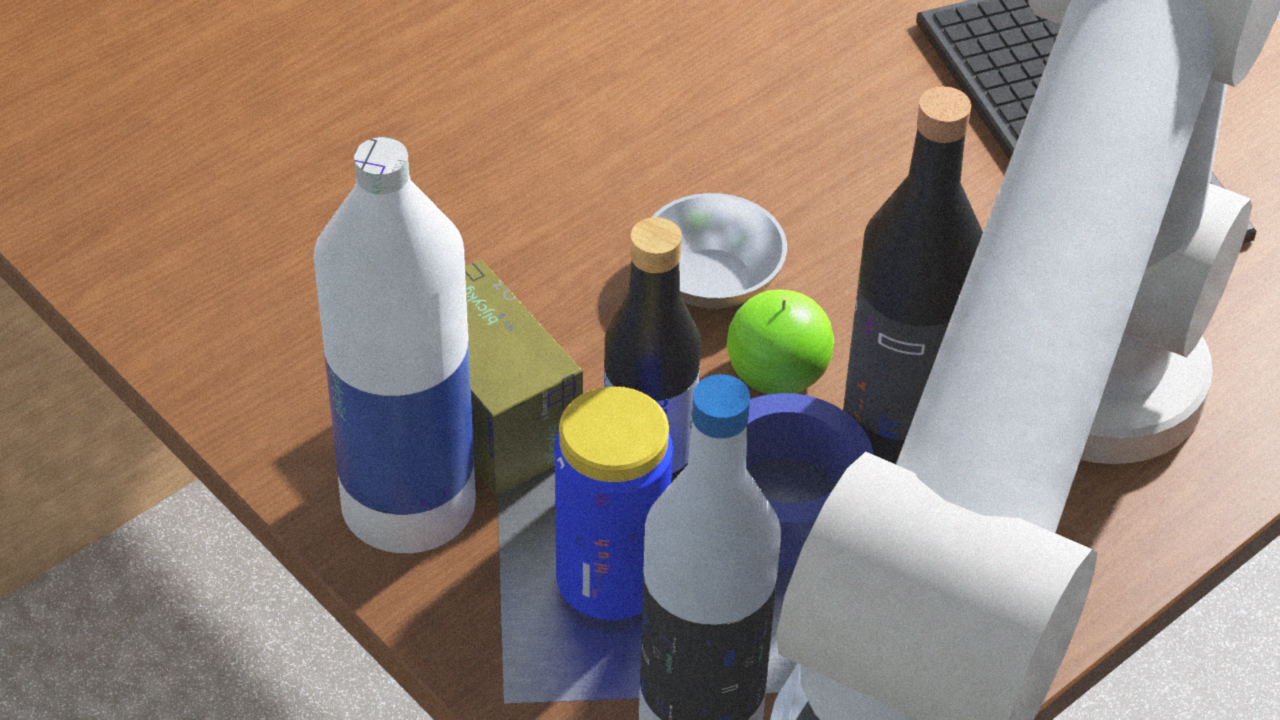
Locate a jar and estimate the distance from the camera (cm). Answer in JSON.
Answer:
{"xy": [607, 497], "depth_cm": 150.1}

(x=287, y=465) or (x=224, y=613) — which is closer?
(x=287, y=465)

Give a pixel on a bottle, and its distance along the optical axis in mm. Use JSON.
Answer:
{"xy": [396, 358], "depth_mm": 1493}

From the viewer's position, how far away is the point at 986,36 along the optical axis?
1954 mm

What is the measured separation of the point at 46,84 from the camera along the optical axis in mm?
1923

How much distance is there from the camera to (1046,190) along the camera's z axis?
127.3cm

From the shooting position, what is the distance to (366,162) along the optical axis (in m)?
1.426

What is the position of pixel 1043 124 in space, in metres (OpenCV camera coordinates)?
(0.207, -0.121, 1.301)

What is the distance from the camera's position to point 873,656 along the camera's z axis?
1.181m

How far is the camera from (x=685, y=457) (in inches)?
64.10

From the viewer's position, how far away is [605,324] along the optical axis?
69.65 inches

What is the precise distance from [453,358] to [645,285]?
123 millimetres

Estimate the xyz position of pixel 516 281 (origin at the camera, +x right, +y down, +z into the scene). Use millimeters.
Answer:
(-87, -56, 1795)

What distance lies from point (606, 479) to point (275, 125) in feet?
1.761

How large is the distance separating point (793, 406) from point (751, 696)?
24.1cm

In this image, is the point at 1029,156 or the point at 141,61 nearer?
the point at 1029,156

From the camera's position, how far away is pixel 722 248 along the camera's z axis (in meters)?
1.814

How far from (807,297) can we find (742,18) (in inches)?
14.09

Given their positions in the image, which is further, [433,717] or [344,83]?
[344,83]
